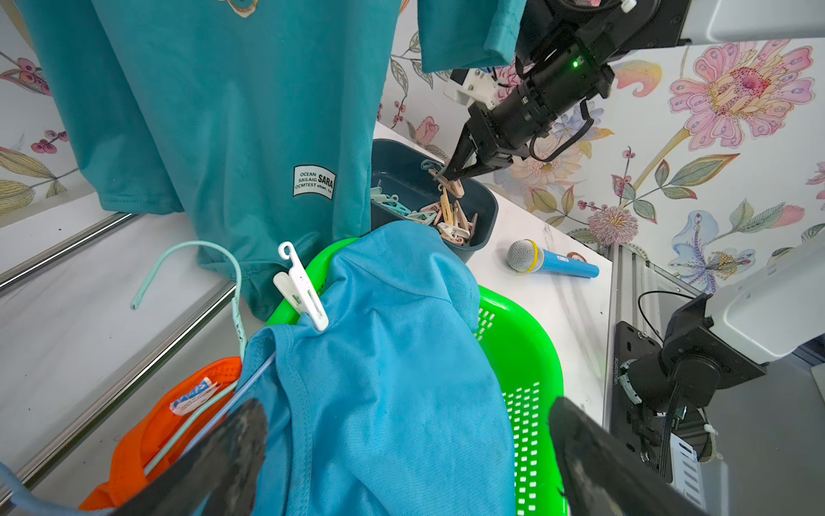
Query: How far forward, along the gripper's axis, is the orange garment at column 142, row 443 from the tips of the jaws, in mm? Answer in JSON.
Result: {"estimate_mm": 35}
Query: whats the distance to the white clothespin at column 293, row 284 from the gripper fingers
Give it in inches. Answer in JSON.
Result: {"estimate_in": 6.6}
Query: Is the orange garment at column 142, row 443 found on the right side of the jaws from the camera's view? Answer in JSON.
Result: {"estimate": false}
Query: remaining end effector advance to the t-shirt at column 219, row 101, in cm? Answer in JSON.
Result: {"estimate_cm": 22.6}
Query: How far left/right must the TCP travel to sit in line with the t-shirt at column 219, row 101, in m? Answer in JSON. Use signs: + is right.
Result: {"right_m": -0.170}
